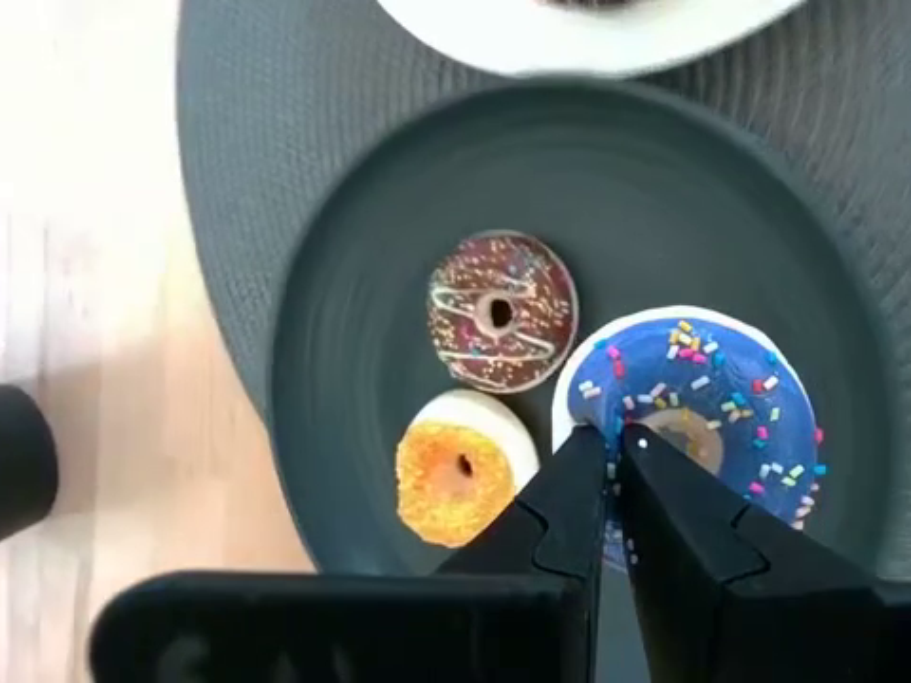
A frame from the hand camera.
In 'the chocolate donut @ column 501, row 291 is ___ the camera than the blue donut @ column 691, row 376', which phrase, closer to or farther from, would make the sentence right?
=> farther from
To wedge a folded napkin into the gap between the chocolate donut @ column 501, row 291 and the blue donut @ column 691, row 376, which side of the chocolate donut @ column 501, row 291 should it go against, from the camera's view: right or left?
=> right
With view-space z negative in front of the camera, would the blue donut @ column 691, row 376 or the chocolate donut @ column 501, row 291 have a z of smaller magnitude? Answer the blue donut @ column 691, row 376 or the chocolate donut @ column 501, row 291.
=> the blue donut
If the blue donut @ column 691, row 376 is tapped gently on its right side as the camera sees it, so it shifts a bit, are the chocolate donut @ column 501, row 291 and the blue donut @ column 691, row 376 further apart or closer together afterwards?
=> closer together
